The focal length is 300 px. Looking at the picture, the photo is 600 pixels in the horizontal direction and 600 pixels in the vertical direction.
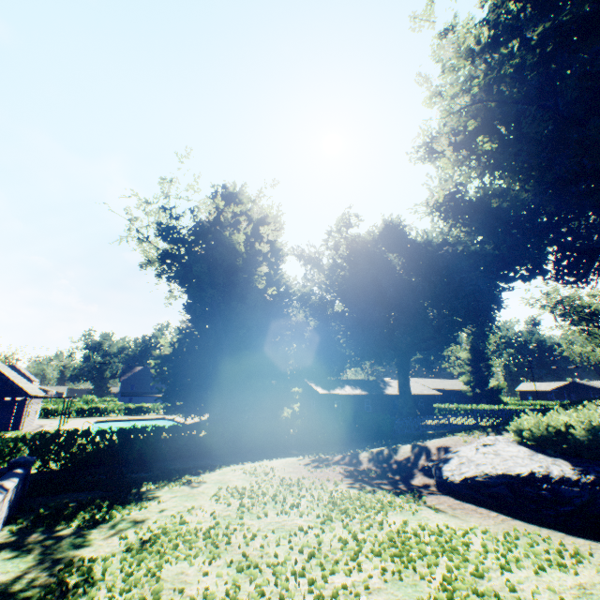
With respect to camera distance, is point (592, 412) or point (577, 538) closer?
point (577, 538)

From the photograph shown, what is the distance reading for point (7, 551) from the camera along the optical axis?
5102 mm

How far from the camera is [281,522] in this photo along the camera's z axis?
638 centimetres

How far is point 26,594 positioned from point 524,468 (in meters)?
9.63

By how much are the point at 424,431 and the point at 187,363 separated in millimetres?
22462

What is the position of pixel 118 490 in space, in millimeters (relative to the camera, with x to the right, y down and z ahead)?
(-5026, 5286, 8312)

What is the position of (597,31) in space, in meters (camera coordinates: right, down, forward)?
(14.15, -12.77, 14.27)

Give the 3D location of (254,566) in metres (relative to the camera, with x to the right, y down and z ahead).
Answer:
(-0.71, 4.18, 4.71)

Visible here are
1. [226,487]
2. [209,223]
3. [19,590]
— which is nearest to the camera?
[19,590]

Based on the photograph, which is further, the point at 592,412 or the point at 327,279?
the point at 327,279

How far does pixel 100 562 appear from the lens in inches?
185

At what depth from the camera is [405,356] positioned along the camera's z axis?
40.8 m

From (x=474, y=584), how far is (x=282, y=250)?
30.0m

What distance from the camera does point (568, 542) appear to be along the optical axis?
554 cm

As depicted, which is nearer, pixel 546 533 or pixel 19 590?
pixel 19 590

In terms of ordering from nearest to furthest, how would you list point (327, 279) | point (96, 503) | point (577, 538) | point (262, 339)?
point (577, 538), point (96, 503), point (262, 339), point (327, 279)

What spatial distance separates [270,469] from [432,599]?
24.7ft

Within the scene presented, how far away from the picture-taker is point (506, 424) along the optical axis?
11.0 metres

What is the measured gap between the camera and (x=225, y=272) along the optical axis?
22.9m

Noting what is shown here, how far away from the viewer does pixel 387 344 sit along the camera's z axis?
3781cm

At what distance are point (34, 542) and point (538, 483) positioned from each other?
1022cm

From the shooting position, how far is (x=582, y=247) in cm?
2027

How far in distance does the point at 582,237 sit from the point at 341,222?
26.9 m
